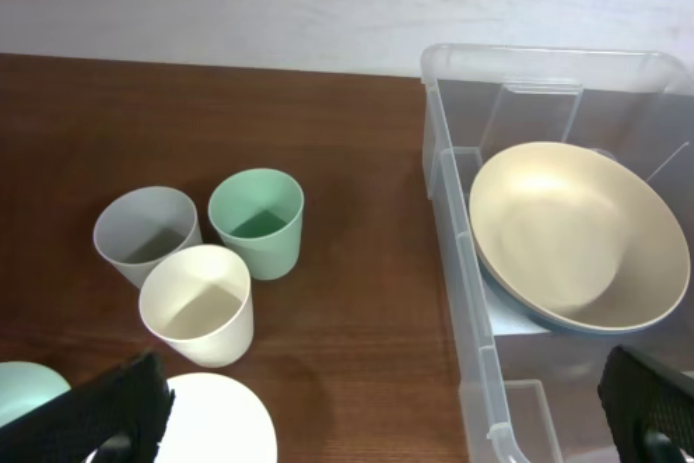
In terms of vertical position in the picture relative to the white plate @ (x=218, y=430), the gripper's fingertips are further up.
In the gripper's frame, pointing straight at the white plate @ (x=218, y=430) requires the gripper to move down.
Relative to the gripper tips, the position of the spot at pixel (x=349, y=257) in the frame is higher.
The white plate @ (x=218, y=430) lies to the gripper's left.
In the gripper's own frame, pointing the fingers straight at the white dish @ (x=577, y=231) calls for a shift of 19.7 cm to the right and 15.6 cm down.
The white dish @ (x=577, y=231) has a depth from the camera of 47.7 cm.
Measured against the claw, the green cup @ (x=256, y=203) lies left.
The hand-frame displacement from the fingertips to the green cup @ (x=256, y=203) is 12.3 cm to the left, 10.5 cm down and 30.9 cm forward.
